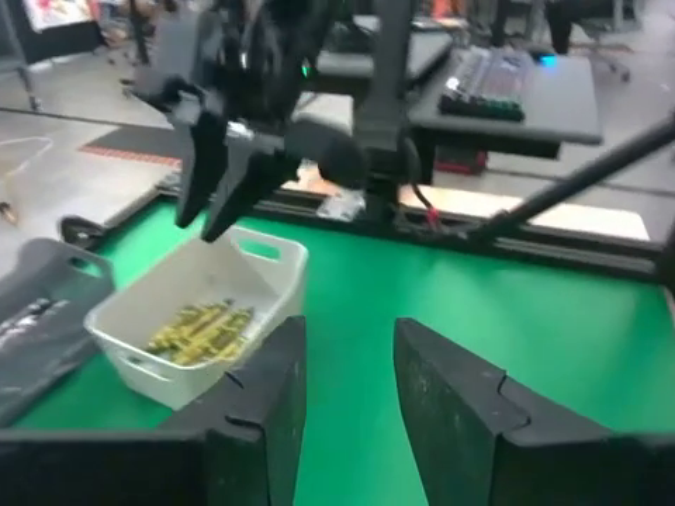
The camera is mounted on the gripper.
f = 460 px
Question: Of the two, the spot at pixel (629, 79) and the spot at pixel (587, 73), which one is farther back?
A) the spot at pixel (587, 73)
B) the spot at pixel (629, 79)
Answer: B) the spot at pixel (629, 79)

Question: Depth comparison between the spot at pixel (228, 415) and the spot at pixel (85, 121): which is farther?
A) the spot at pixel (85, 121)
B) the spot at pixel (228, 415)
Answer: A) the spot at pixel (85, 121)

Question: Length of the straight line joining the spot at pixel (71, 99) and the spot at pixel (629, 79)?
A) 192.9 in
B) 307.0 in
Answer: A) 192.9 in

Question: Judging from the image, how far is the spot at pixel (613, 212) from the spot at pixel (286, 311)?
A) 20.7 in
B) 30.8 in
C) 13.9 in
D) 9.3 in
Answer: A) 20.7 in

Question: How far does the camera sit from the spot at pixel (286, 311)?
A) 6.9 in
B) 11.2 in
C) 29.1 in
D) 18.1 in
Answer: D) 18.1 in

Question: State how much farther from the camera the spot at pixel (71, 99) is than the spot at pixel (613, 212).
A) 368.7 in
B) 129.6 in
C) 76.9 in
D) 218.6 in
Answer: B) 129.6 in

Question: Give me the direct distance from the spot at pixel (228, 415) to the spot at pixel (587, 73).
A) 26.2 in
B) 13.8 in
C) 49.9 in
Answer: C) 49.9 in

